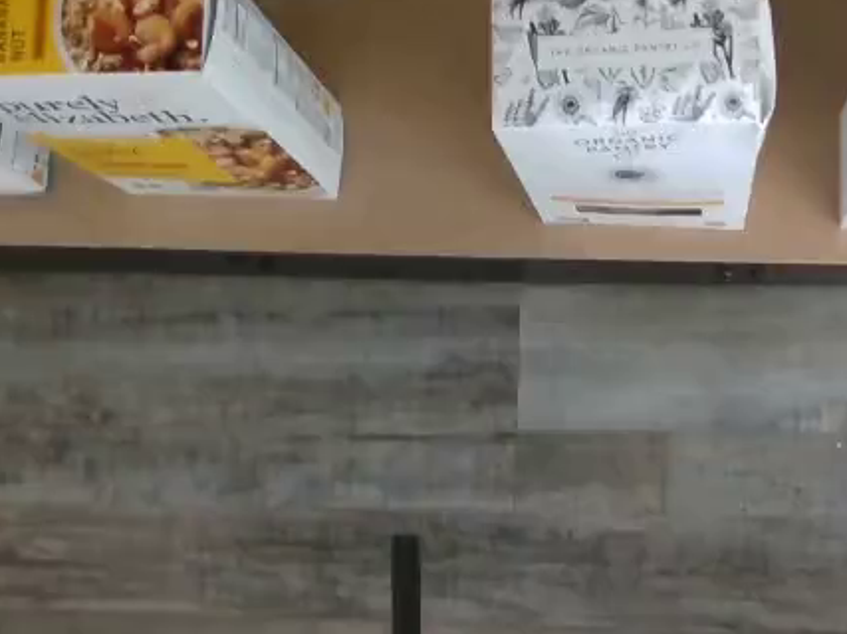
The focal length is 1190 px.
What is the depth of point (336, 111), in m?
0.71
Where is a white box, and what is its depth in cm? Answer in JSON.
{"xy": [633, 98], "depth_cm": 52.3}
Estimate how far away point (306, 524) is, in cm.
78.3
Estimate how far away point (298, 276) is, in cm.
79.5
